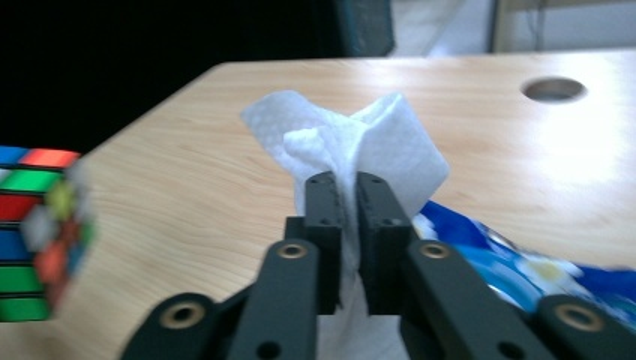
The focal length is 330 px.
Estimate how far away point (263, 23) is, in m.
1.395
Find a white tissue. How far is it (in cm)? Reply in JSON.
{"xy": [377, 141], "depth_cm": 11.6}
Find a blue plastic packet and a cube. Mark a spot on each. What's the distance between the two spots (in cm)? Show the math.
Blue plastic packet: pixel (527, 275), depth ≈ 16.5 cm
Cube: pixel (47, 216), depth ≈ 13.6 cm
Gap in the image plane ≈ 22.3 cm
Depth gap = 16.5 − 13.6 = 2.9 cm
Straight-line distance = √(gap in the image plane² + depth gap²) = √(22.3² + 2.9²) = 22.5 cm
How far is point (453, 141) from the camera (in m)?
0.294
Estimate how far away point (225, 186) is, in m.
0.330
